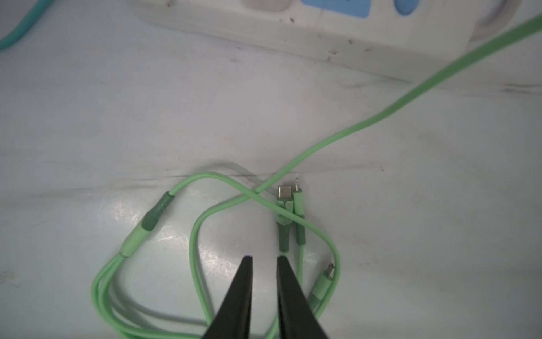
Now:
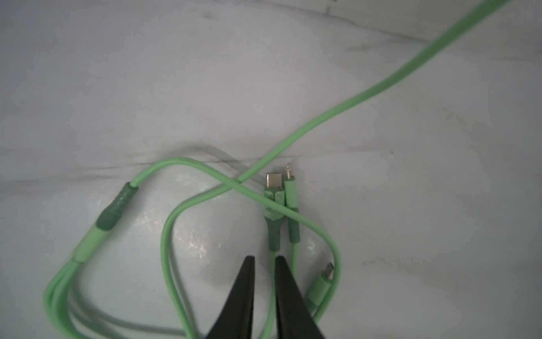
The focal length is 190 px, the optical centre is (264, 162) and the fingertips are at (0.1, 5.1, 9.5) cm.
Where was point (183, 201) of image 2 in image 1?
[209, 208]
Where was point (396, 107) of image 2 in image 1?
[388, 133]
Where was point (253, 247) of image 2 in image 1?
[266, 248]
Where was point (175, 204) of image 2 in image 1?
[202, 210]
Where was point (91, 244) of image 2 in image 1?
[136, 241]
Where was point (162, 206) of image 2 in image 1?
[191, 212]
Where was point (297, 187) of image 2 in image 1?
[303, 197]
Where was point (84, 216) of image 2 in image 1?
[127, 219]
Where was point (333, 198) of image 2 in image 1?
[334, 207]
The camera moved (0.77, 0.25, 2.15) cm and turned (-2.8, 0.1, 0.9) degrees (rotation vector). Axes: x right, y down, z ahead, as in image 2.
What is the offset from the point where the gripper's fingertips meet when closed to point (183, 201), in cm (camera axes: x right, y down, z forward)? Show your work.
Same point in image 1: (209, 208)
Lens distortion: small
Corrected for the turn = (209, 208) rotated by (2.8, -0.1, -0.9) degrees = (210, 199)
Disparity in x = 210 − 183 = 27 px
Pixels from centre = 210 − 264 = -54 px
Depth = (focal length × move right − pixels from centre × move ahead) ÷ disparity = (190 × 0.77 − (-54) × 2.15) ÷ 27 = (146.3 − (-116.1)) ÷ 27 = 262.4 ÷ 27 = 9.7 cm
Right of the camera = (x − centre x) × depth ÷ focal length = (183 − 264) × 9.7 ÷ 190 = -4.1 cm
Down from the camera = (y − centre y) × depth ÷ focal length = (201 − 162) × 9.7 ÷ 190 = 2.0 cm
Offset = (right, down, depth) − fingertips = (-4.1, 2.0, 9.7) − (0.1, 5.1, 9.5) = (-4.2, -3.1, 0.2) cm
Between the fingers? no
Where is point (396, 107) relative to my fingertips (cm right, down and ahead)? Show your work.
Same point in image 1: (388, 133)
Lens distortion: small, but non-square pixels can throw off triangulation
Estimated depth ≈ 10.1 cm
Right of the camera ≈ 7.0 cm
Down from the camera ≈ -2.7 cm
Offset = (right, down, depth) − fingertips = (7.0, -2.7, 10.1) − (0.1, 5.1, 9.5) = (6.9, -7.8, 0.6) cm
Between the fingers? no
